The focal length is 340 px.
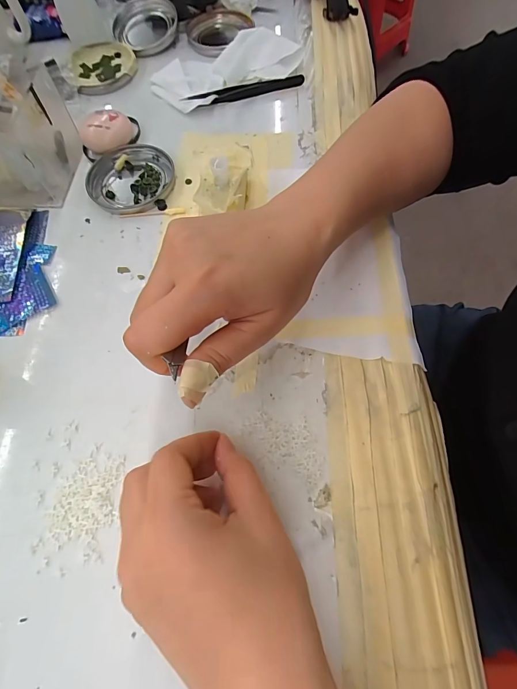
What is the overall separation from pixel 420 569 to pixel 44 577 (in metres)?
0.213

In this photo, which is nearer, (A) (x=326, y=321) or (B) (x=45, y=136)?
(A) (x=326, y=321)

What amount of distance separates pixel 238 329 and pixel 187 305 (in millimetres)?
32

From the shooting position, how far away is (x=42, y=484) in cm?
21.9

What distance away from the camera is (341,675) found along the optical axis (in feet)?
0.573

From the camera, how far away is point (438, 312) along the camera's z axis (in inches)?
18.23

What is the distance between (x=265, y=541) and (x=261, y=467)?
7.0 centimetres

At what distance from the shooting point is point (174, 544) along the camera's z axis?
134 mm

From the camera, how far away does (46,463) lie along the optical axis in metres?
0.224

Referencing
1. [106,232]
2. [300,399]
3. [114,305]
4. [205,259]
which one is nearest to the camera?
[205,259]

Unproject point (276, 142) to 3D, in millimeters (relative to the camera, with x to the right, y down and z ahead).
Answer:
(18, -196, 333)

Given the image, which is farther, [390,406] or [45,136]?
[45,136]

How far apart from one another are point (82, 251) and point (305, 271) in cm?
20.8

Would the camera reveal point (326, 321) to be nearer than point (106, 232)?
Yes

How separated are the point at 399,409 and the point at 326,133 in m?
0.276

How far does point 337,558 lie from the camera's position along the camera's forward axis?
0.196m

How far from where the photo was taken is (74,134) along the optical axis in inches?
12.84

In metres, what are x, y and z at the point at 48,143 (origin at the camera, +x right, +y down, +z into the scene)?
(-0.185, -0.177, 0.301)

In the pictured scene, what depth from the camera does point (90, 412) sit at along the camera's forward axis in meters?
0.236

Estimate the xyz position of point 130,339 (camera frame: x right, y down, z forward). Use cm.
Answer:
(-5.9, -0.3, 15.9)

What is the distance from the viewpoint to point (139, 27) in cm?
43.4

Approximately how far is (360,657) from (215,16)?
62.2 cm

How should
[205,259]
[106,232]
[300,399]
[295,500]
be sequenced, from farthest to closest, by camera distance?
[106,232], [300,399], [295,500], [205,259]
